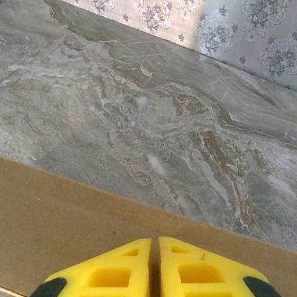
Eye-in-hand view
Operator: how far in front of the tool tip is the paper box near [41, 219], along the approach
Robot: Close to 2.4 centimeters.
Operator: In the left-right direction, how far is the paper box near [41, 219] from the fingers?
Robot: 5.3 centimeters to the left to line up with the paper box near [41, 219].
